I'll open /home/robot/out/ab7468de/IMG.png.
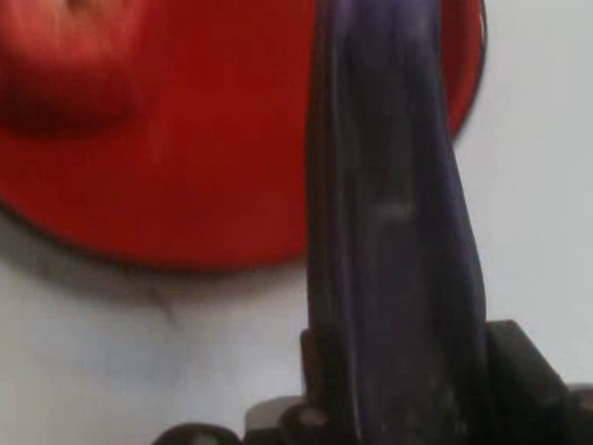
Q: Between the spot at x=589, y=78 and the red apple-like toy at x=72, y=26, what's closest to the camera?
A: The red apple-like toy at x=72, y=26
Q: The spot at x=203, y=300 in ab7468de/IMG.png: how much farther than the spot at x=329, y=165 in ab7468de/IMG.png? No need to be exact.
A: 224 mm
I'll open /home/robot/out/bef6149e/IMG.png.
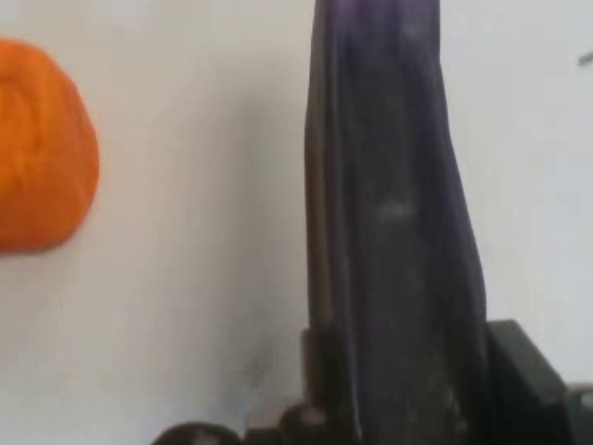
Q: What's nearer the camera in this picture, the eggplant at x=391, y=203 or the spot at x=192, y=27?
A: The eggplant at x=391, y=203
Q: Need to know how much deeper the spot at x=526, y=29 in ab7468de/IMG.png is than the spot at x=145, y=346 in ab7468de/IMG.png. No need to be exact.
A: 80 mm
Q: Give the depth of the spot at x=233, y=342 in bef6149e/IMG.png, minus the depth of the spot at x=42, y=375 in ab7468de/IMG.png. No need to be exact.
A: -73 mm
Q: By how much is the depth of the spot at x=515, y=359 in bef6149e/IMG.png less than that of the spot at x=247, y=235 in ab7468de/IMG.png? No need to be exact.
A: 241 mm
